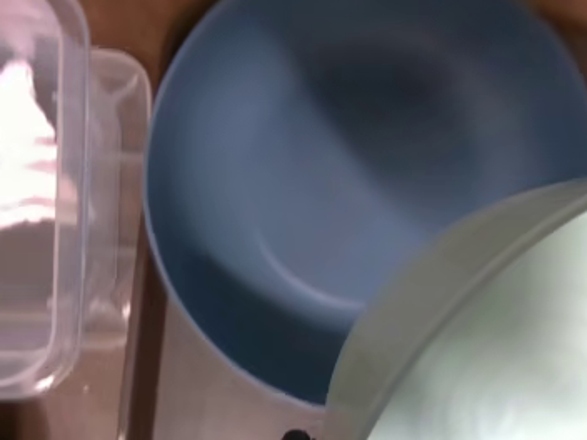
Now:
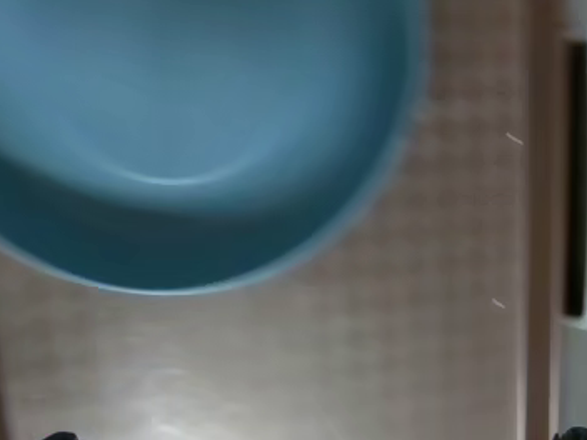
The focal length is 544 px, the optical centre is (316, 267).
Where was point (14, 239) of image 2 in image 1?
[217, 340]
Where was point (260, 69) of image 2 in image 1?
[438, 223]
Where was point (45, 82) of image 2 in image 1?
[258, 202]
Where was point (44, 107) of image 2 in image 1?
[251, 223]
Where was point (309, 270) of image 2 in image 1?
hidden
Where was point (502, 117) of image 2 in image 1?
out of view
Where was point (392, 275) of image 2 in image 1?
hidden
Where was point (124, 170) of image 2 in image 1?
[302, 287]
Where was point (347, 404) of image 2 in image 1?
out of view
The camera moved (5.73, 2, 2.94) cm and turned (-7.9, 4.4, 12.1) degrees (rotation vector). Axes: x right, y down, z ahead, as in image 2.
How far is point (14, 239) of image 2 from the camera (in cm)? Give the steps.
Match in image 1: (217, 340)
Lens distortion: small
With the camera's turn undone = (217, 340) rotated by (7.9, -4.4, -12.1) degrees = (185, 289)
Parallax in x = 185 - 14 = 171 px
Pixels from centre = 185 - 316 = -131 px
Depth = (focal length * move right - pixels from centre * move ahead) / parallax = (544 * 5.73 - (-131) * 2.94) / 171 = (3117.12 - (-385.14)) / 171 = 3502.26 / 171 = 20.5 cm
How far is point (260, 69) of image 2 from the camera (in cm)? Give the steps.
Match in image 1: (438, 223)
Lens distortion: small
With the camera's turn undone = (438, 223) rotated by (7.9, -4.4, -12.1) degrees = (377, 127)
Parallax in x = 377 - 260 = 117 px
Pixels from centre = 377 - 316 = 61 px
Depth = (focal length * move right - pixels from centre * move ahead) / parallax = (544 * 5.73 - 61 * 2.94) / 117 = (3117.12 - 179.34) / 117 = 2937.78 / 117 = 25.1 cm
